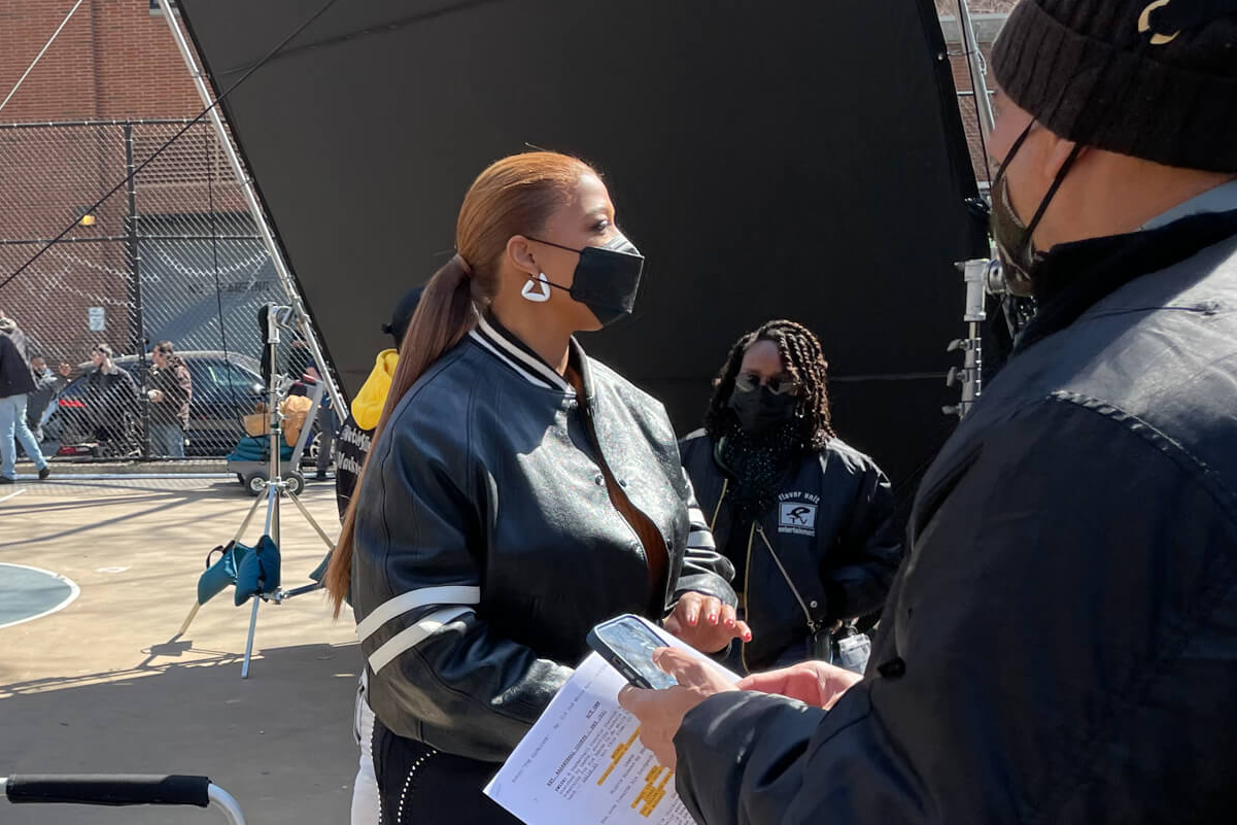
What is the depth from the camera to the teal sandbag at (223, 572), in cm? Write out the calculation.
Edges: (231, 540), (205, 603)
Real span across the line of sight ≈ 34.3 cm
Span in pixels = √((231 - 205)² + (603 - 540)²) = 68 px
Focal length ≈ 1300 px
Distance from the camera = focal length · real span / span in pixels = 1300 · 34.3 / 68 = 655.7 cm
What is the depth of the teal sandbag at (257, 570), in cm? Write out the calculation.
Edges: (268, 535), (236, 604)
Real span across the line of sight ≈ 37.8 cm
Span in pixels = √((268 - 236)² + (604 - 535)²) = 76 px
Distance from the camera = focal length · real span / span in pixels = 1300 · 37.8 / 76 = 646.6 cm
